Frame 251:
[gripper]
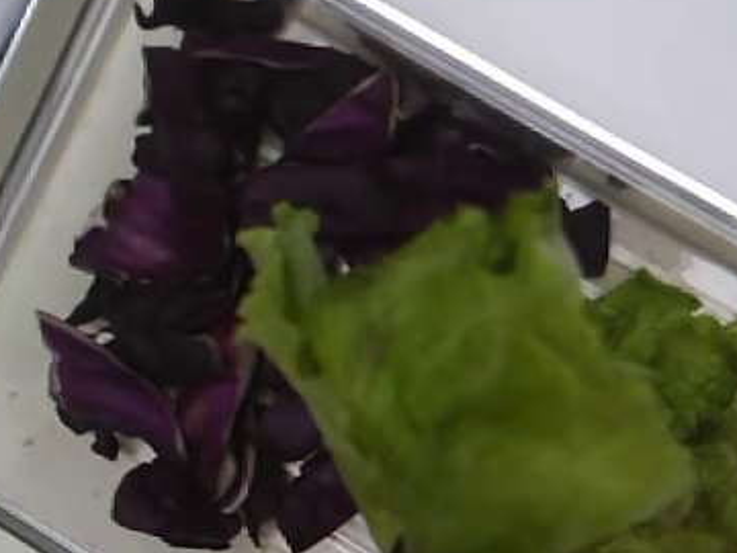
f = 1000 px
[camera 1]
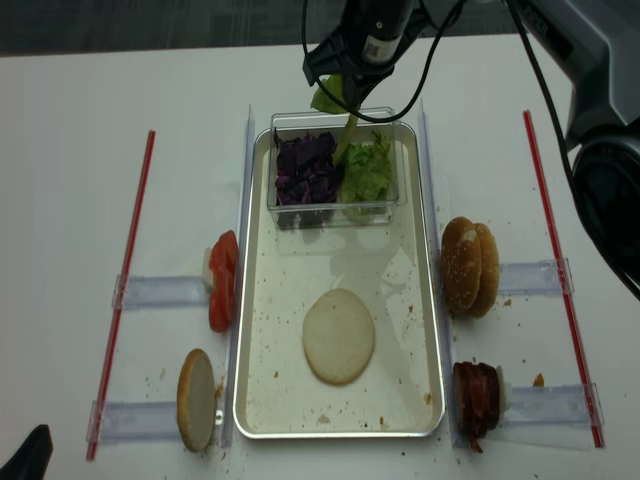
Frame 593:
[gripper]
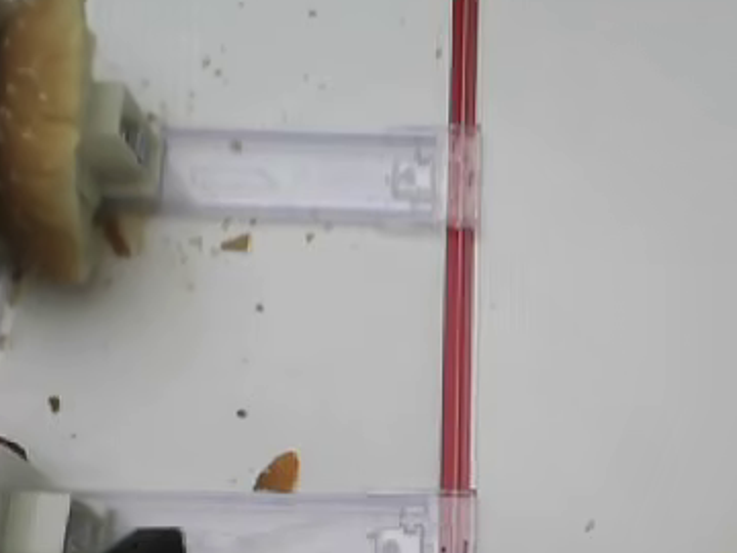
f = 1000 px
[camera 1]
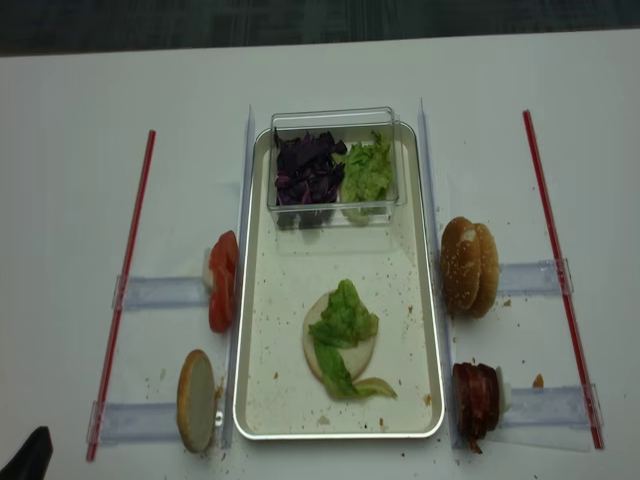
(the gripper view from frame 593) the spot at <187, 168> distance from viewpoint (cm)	37
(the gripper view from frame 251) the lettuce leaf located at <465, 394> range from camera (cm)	9
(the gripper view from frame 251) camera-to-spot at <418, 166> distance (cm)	22
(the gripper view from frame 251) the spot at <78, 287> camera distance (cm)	27
